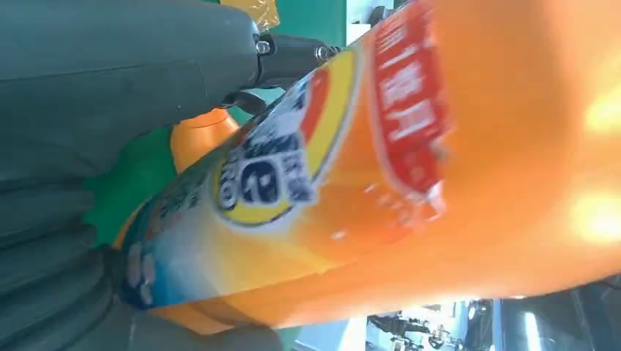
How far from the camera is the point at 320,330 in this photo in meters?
1.487

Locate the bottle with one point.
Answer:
(409, 183)

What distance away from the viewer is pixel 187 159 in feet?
1.026

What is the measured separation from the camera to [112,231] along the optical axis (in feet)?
0.994

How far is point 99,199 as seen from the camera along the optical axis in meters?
0.289
